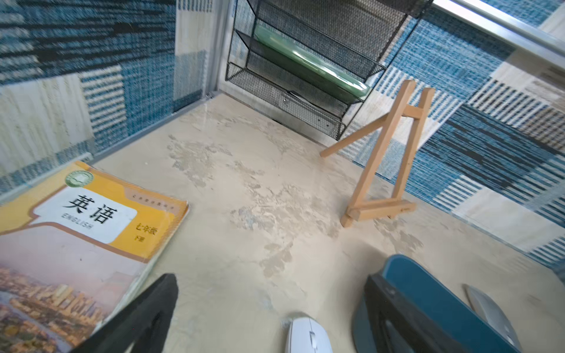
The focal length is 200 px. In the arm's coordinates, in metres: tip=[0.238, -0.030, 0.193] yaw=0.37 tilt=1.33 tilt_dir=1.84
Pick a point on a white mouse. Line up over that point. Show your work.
White mouse: at (307, 340)
Where the gripper would land: (209, 351)
Error right in the image: about 0.103 m
Error up in the image: about 0.011 m
Image right, in the arm's axes = (cos(yaw), sin(yaw)) = (cos(0.37), sin(0.37)) = (0.932, 0.362)
Image up, in the arm's axes = (-sin(yaw), cos(yaw)) = (-0.362, 0.932)
Move = error right * image right + error up * image up = 0.103 * (0.932, 0.362) + 0.011 * (-0.362, 0.932) = (0.092, 0.048) m
New position = tip + move = (0.238, -0.030) + (0.092, 0.048) = (0.330, 0.018) m
Length of the move = sqrt(0.092^2 + 0.048^2) = 0.104 m
Lined up already (within 0.02 m)? 0.104 >= 0.02, so no
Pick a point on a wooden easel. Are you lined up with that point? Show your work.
Wooden easel: at (362, 210)
Where the gripper would land: (209, 351)
Error right in the image: about 0.221 m
Error up in the image: about 0.187 m
Image right, in the arm's axes = (cos(yaw), sin(yaw)) = (cos(0.37), sin(0.37)) = (0.932, 0.362)
Image up, in the arm's axes = (-sin(yaw), cos(yaw)) = (-0.362, 0.932)
Move = error right * image right + error up * image up = 0.221 * (0.932, 0.362) + 0.187 * (-0.362, 0.932) = (0.138, 0.254) m
New position = tip + move = (0.238, -0.030) + (0.138, 0.254) = (0.376, 0.224) m
Length of the move = sqrt(0.138^2 + 0.254^2) = 0.289 m
Lined up (within 0.02 m)? 0.289 >= 0.02, so no
